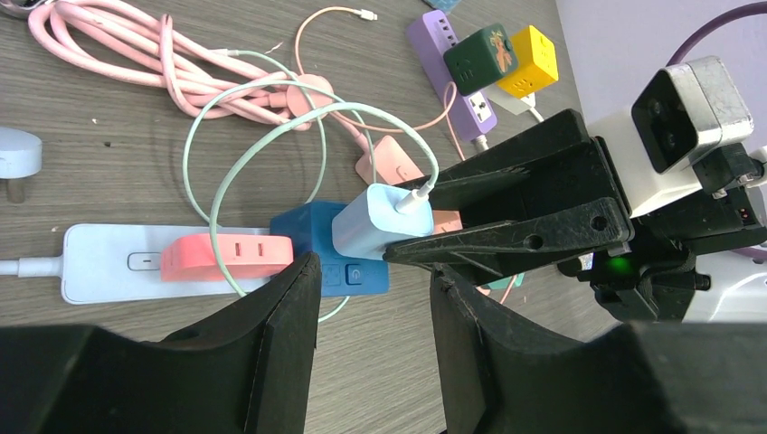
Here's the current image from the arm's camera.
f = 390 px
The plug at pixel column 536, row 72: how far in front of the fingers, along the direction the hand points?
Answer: The plug at pixel column 536, row 72 lies ahead of the gripper tips, along the gripper axis, by 0.375 meters.
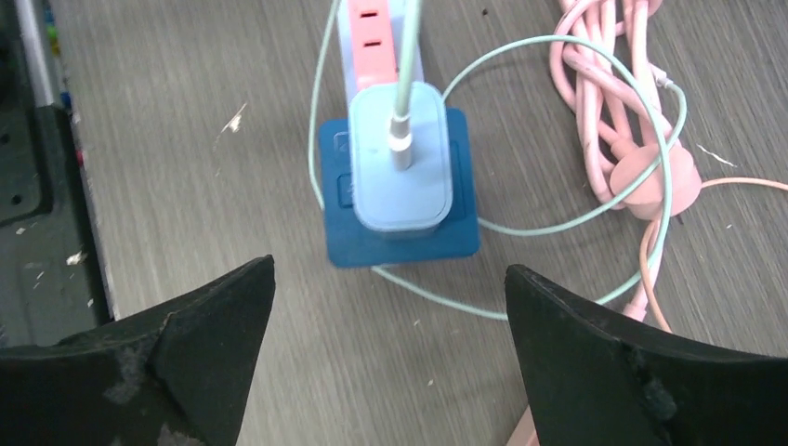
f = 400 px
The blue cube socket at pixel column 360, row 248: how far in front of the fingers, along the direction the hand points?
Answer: The blue cube socket at pixel column 360, row 248 lies ahead of the gripper tips, along the gripper axis, by 0.008 meters.
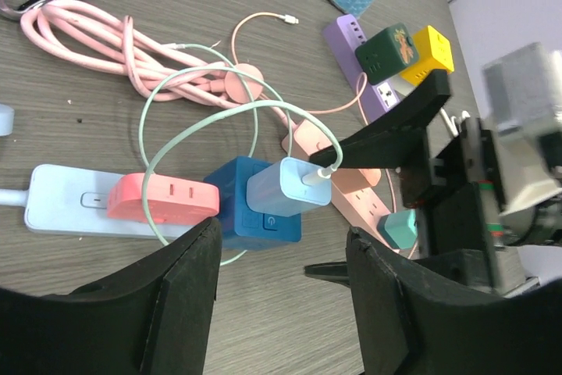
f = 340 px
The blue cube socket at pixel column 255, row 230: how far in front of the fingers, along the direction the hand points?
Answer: The blue cube socket at pixel column 255, row 230 lies ahead of the gripper tips, along the gripper axis, by 0.047 meters.
